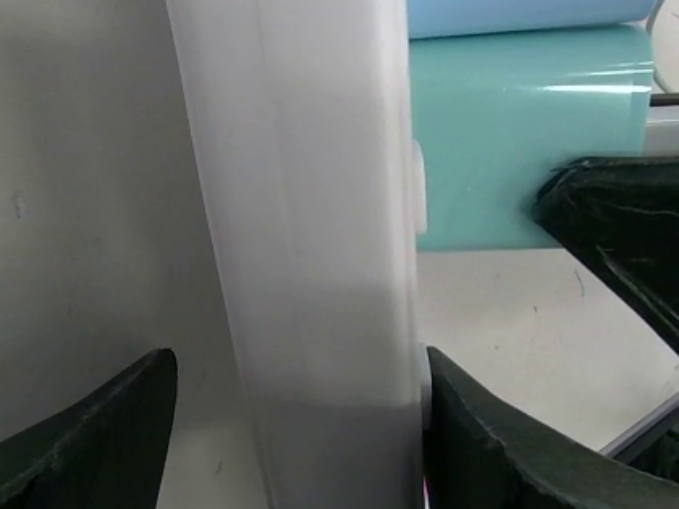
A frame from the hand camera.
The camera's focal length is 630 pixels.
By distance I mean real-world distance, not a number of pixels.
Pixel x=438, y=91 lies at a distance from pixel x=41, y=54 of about 7.4 cm.
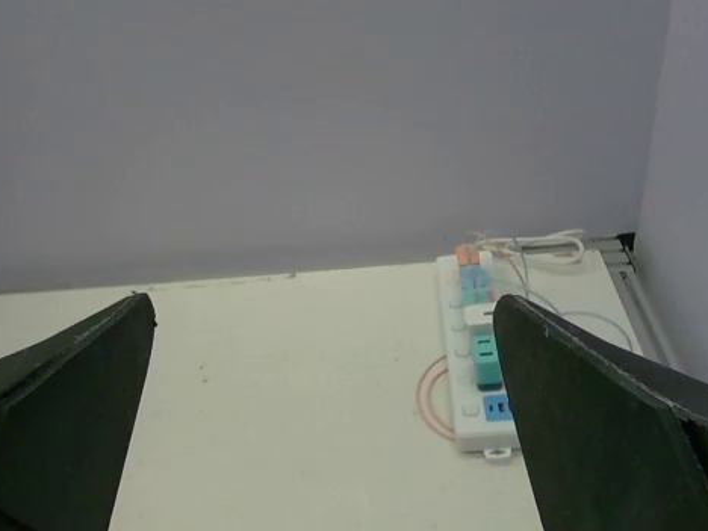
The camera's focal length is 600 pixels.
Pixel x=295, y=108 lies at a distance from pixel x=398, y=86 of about 13.9 cm.
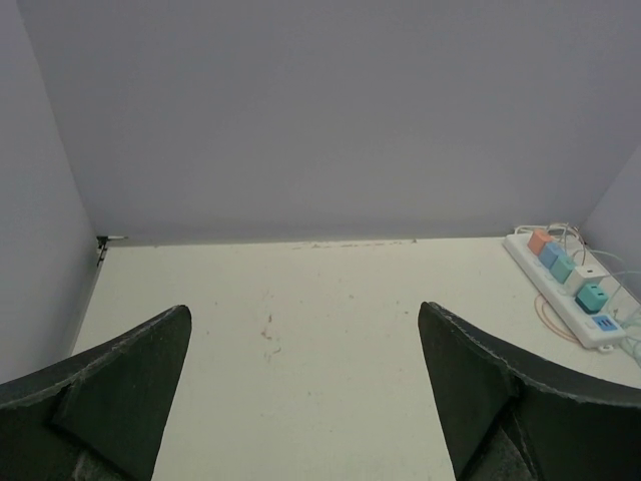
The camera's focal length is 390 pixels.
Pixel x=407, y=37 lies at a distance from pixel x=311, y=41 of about 15.9 cm.
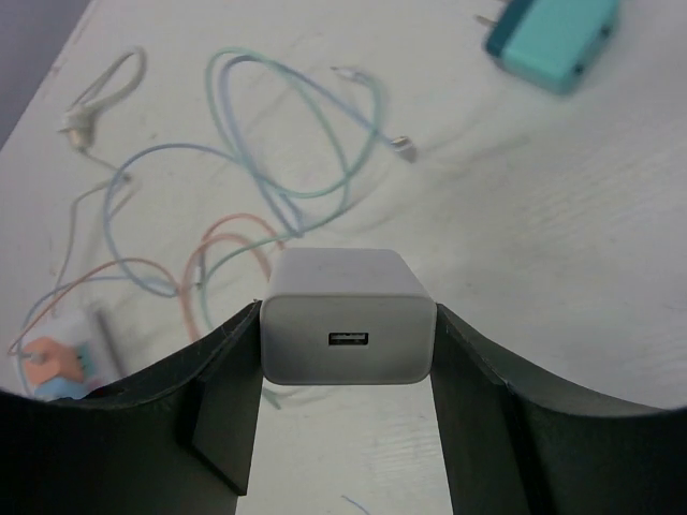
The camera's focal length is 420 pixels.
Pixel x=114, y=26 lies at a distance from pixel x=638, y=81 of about 49.2 cm.
